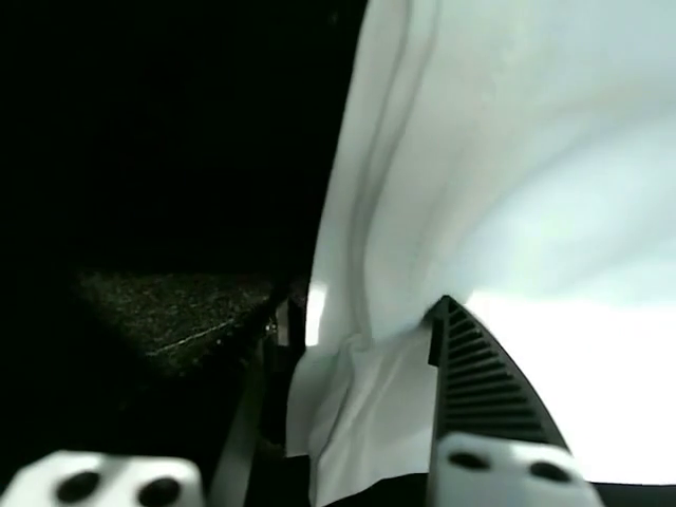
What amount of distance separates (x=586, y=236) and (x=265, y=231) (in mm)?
97

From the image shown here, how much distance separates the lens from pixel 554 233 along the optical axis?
0.147m

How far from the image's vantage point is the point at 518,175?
0.140m

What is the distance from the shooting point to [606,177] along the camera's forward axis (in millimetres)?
141

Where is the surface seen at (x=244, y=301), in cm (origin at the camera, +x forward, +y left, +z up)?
(13.5, 2.3, -1.5)

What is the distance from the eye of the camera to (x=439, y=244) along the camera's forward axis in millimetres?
145

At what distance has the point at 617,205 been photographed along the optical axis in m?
0.143

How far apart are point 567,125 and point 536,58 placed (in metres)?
0.023

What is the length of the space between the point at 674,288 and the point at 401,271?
0.273 ft

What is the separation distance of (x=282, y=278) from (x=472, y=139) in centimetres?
6.5

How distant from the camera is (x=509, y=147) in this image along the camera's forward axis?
137 mm

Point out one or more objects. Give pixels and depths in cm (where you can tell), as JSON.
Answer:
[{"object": "white shirt", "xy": [507, 160], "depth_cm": 13.8}, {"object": "black table", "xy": [179, 307]}]

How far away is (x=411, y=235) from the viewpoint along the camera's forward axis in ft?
0.465

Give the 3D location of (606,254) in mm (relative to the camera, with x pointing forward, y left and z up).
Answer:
(149, -86, -2)

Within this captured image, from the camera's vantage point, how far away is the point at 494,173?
0.457ft
